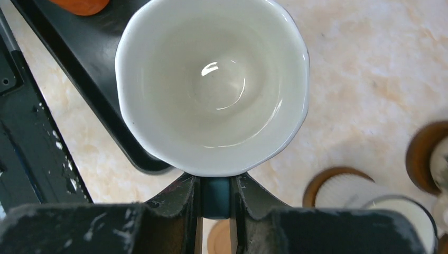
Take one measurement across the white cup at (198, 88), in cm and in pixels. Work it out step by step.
True span ≈ 8.0 cm
Edge pixels: (118, 88), (308, 88)
Apparent span = 308 − 118 = 190 px
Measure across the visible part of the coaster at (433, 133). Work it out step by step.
True span ≈ 9.3 cm
Edge pixels: (421, 189), (429, 123)
Apparent span = √((429 − 421)² + (189 − 123)²) = 66 px
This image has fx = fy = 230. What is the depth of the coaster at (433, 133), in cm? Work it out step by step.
Distance from the camera = focal length × true span ÷ apparent span = 230 × 9.3 ÷ 66 = 32.4 cm
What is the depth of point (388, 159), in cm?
32.3
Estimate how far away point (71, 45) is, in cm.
31.8
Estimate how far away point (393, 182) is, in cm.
32.5
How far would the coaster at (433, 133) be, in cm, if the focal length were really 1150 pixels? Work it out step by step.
Distance from the camera = focal length × true span ÷ apparent span = 1150 × 9.3 ÷ 66 = 162.0 cm
